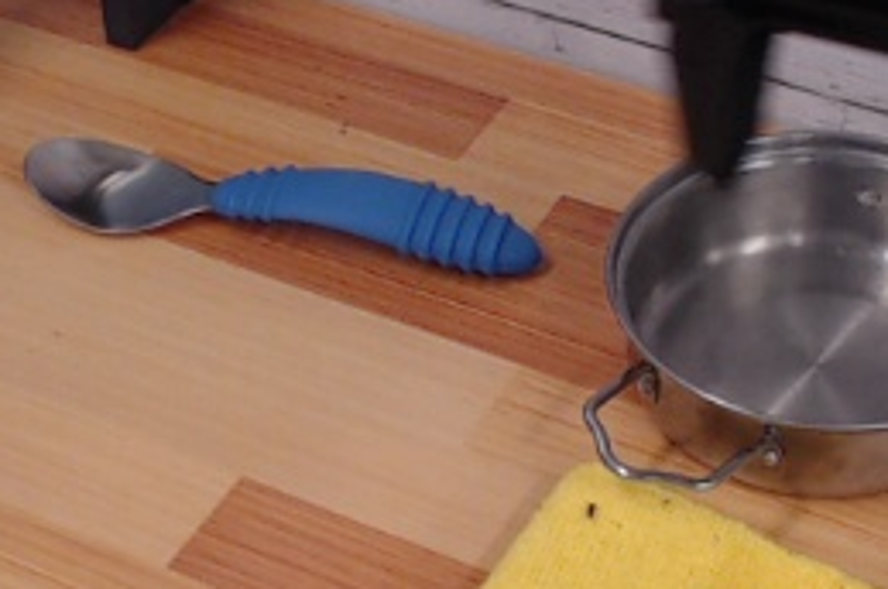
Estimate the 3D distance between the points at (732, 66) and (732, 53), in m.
0.003
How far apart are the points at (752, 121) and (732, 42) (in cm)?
4.0
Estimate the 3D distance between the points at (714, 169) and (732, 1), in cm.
4.3
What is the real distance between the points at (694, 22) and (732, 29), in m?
0.007
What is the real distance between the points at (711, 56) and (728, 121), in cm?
1.6
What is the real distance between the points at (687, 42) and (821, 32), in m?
0.025
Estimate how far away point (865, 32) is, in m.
0.392
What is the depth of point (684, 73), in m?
0.403
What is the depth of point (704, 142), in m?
0.416
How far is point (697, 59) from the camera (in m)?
0.399
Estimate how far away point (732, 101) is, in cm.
40.4
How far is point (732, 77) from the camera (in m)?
0.399
